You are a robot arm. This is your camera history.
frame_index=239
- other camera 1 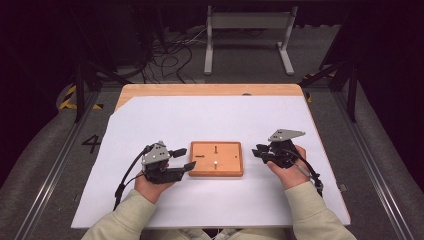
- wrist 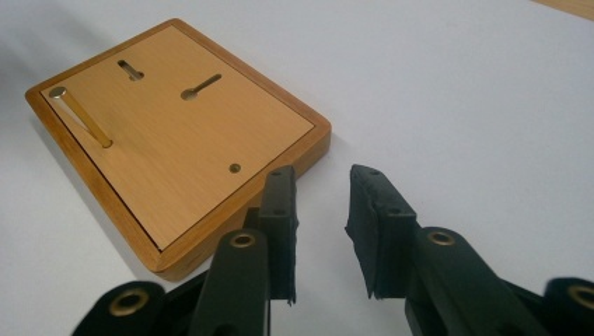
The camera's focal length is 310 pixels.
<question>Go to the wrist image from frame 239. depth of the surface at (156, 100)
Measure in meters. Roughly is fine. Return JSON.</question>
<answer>{"answer_m": 0.19}</answer>
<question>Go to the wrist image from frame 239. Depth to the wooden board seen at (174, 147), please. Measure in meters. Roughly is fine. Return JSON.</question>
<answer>{"answer_m": 0.17}</answer>
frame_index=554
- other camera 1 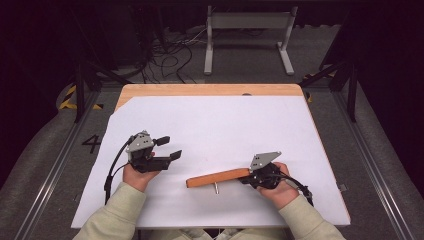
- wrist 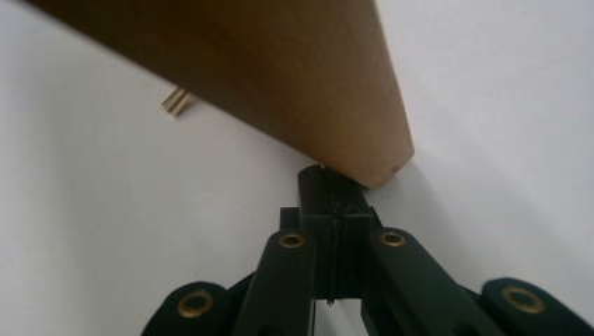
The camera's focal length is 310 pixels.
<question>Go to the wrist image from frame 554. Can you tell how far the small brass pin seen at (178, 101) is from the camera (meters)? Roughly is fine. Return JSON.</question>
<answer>{"answer_m": 0.14}</answer>
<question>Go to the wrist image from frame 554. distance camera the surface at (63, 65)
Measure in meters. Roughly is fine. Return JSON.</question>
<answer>{"answer_m": 0.16}</answer>
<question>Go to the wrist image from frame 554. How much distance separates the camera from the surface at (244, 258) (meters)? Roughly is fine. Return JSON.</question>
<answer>{"answer_m": 0.11}</answer>
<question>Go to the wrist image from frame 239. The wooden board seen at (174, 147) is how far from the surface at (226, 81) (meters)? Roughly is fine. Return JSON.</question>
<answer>{"answer_m": 0.06}</answer>
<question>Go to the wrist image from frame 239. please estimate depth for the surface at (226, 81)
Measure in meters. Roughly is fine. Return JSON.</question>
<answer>{"answer_m": 0.20}</answer>
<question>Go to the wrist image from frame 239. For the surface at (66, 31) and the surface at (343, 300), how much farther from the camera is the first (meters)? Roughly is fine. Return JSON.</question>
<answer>{"answer_m": 0.13}</answer>
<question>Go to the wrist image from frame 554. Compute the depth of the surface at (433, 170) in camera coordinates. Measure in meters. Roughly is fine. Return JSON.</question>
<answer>{"answer_m": 0.12}</answer>
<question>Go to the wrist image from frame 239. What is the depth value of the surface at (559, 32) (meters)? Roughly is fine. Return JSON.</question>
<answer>{"answer_m": 0.25}</answer>
